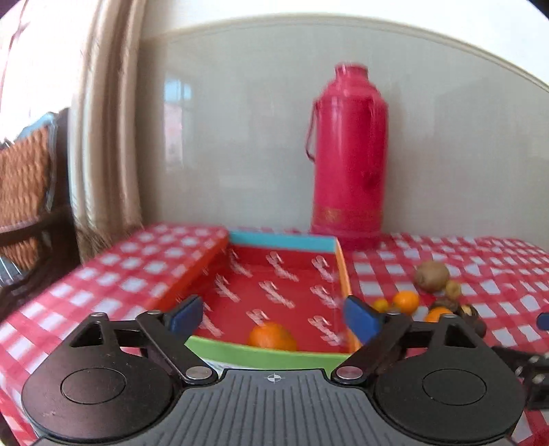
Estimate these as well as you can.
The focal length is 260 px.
Quick one: depth of the box seen at <260, 355>? Use millimetres. 156 millimetres.
Is pixel <312, 131> more than 1100 millimetres from where the picture was taken? (yes/no) no
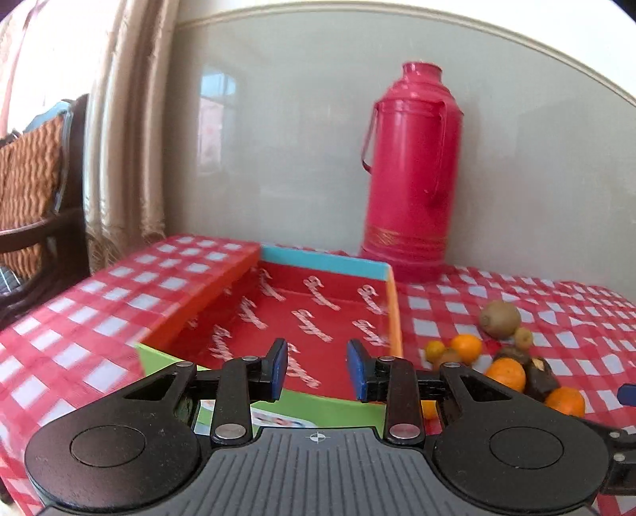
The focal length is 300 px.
Quick one: depth of the curtain seen at <123, 131>? Use millimetres. 487 millimetres.
Is the colourful cardboard box seen at <322, 264> more than 800 millimetres from where the picture was taken? (yes/no) no
